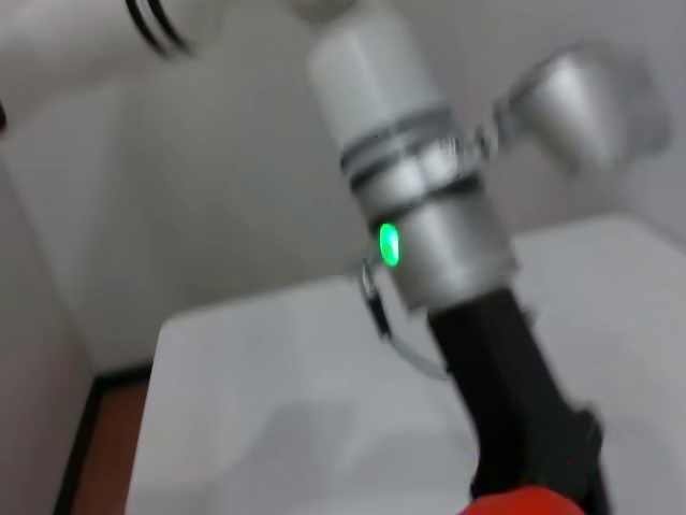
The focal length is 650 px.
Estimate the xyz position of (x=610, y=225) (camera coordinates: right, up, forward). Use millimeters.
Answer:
(340, 41, 828)

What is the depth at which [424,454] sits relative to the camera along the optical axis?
516mm

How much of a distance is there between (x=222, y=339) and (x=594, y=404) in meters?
0.400

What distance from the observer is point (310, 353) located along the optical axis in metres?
0.681

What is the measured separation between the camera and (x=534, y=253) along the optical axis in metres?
0.798

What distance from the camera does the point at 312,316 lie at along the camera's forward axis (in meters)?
0.749

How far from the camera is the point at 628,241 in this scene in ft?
2.562

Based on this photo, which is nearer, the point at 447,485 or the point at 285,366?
the point at 447,485

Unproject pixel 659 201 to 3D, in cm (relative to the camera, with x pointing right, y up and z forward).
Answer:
(36.0, 6.3, 74.2)

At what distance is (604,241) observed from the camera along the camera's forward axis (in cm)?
79.2

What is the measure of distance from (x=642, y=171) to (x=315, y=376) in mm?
446

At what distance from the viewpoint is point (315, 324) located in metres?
0.733

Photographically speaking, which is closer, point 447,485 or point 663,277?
point 447,485

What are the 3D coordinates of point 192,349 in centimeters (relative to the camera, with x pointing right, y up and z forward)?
(-16.8, -10.3, 73.0)

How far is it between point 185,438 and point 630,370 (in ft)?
1.302

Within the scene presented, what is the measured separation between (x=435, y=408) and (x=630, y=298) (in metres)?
0.254

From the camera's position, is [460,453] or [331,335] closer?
[460,453]

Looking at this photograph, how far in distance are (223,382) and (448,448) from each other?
25.1 centimetres

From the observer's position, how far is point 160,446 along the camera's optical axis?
58.5cm

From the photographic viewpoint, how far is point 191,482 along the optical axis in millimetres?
534

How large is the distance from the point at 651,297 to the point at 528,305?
0.119 meters
